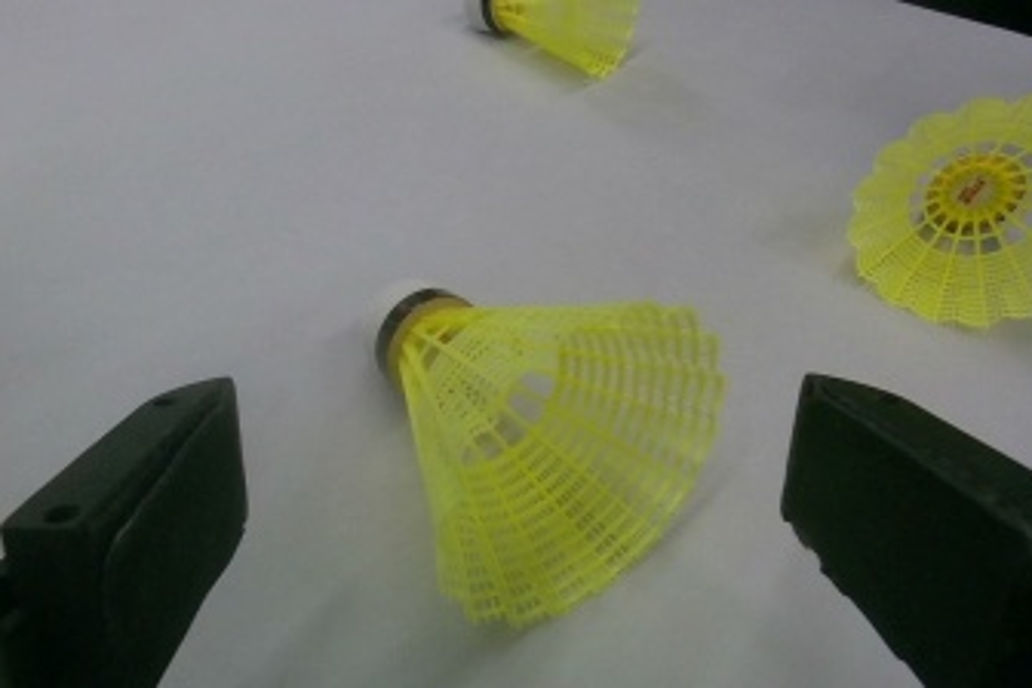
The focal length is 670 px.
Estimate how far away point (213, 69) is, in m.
0.29
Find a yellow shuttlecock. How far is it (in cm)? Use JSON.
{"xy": [975, 222], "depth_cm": 22.6}
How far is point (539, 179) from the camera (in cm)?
24.9
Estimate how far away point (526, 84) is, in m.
0.30
